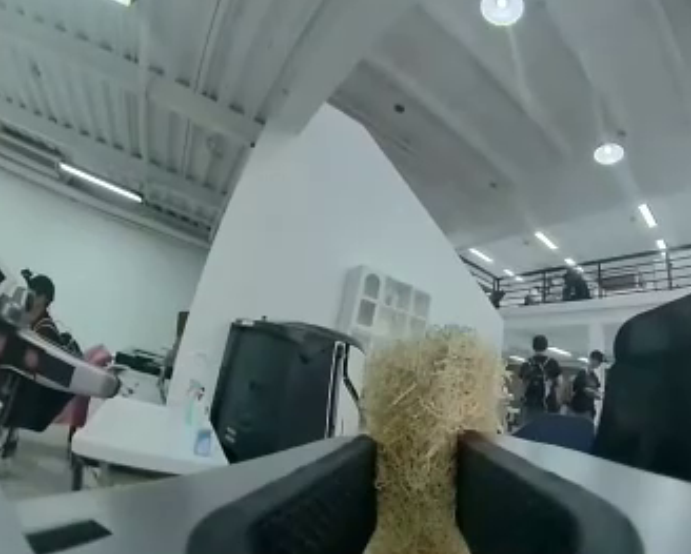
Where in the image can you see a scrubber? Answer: (426, 462)
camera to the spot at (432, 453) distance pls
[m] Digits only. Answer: 0.09
